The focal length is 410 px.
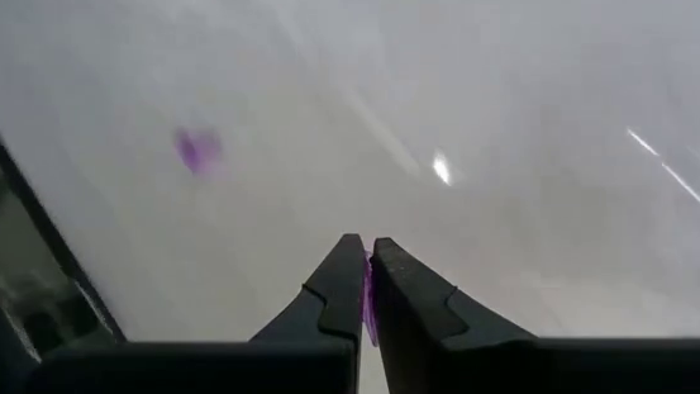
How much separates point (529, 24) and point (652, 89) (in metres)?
0.050

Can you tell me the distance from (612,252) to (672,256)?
0.75 inches

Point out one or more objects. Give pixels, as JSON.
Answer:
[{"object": "thin purple strip", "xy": [366, 304]}]

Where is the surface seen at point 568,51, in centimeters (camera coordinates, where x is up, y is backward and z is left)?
(5.6, -15.9, -8.4)

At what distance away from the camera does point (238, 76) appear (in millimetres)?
212

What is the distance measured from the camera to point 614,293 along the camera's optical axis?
162 millimetres

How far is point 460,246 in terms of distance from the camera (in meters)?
0.180

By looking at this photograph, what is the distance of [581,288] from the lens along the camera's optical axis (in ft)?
0.544

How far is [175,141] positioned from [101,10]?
0.097 metres

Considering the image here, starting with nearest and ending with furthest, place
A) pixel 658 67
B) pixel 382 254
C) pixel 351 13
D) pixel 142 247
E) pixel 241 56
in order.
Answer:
pixel 382 254 → pixel 658 67 → pixel 351 13 → pixel 241 56 → pixel 142 247

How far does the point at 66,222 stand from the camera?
268 millimetres

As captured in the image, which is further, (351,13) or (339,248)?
(351,13)

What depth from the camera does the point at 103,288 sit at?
0.856ft

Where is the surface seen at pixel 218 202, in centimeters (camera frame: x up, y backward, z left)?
(-0.3, -22.3, 7.2)

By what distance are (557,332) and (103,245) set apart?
10.20 inches

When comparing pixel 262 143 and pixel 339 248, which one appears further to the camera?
pixel 262 143

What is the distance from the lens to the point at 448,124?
17.7 cm

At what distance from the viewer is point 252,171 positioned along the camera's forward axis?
0.214 metres
